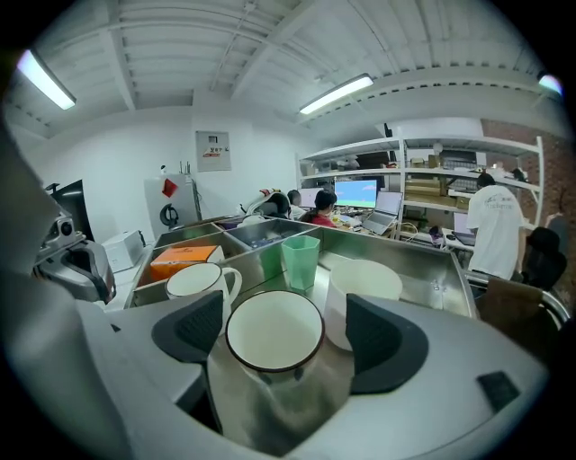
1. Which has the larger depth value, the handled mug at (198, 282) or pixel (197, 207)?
pixel (197, 207)
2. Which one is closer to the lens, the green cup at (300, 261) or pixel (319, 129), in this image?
the green cup at (300, 261)
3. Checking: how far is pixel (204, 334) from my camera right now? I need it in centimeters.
6.1 centimeters
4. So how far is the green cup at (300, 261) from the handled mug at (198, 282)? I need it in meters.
0.166 meters
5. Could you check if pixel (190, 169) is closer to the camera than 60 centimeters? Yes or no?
no
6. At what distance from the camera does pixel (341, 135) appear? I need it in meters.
2.575 meters
